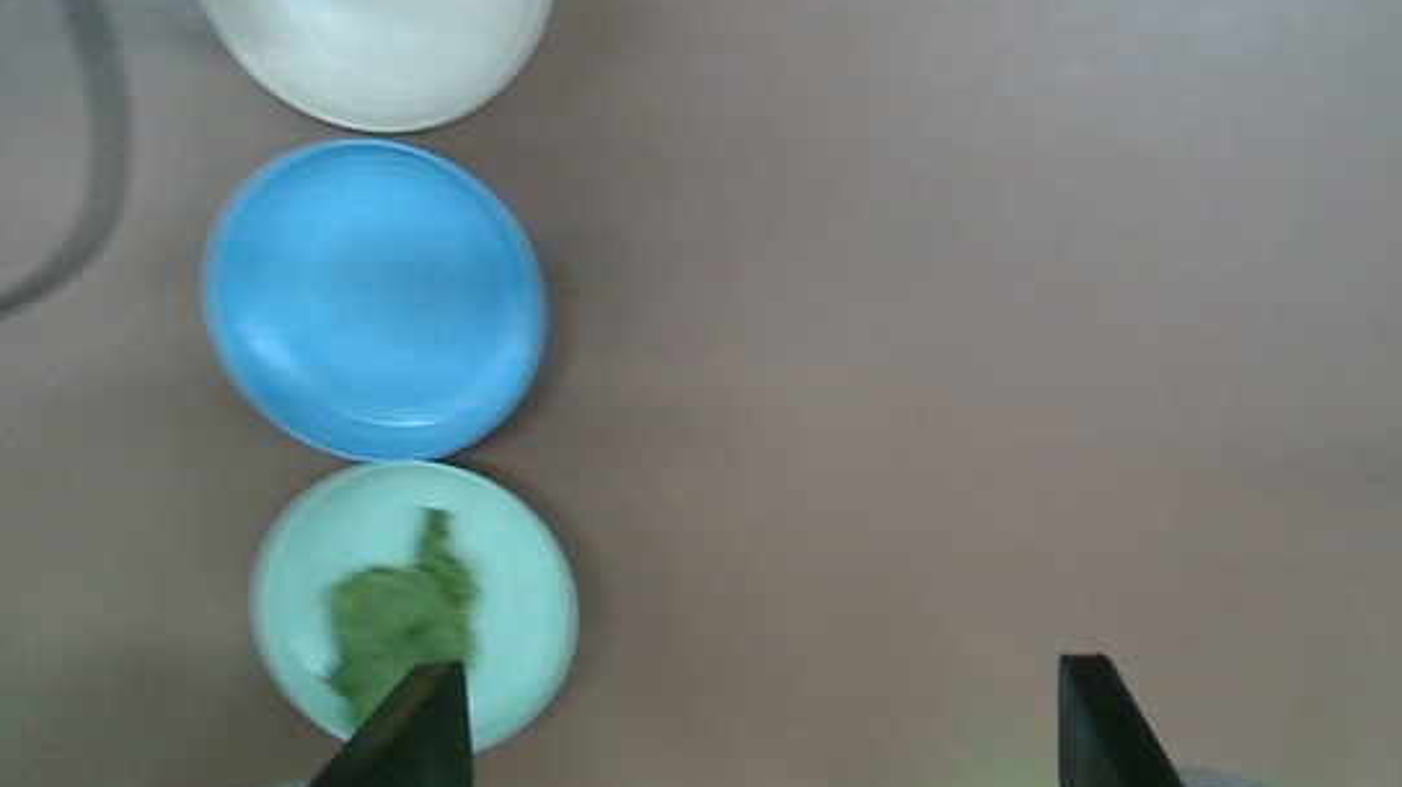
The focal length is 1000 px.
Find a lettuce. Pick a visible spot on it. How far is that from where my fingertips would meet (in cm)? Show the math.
Where the fingertips would meet: pixel (768, 672), depth ≈ 16.4 cm
Lettuce: pixel (397, 622), depth ≈ 62.9 cm
Forward = object depth - fingertip depth = 62.9 - 16.4 = 46.5 cm
Right of the fingertips ≈ -26.6 cm
Down from the fingertips ≈ 14.0 cm
Total distance = √(forward² + right² + down²) = √(46.5² + (-26.6)² + 14.0²) = 55.4 cm
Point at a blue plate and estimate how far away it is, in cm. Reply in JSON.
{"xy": [376, 299], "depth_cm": 60.8}
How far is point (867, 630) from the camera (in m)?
0.660
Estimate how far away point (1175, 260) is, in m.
0.615
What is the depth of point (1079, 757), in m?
0.135
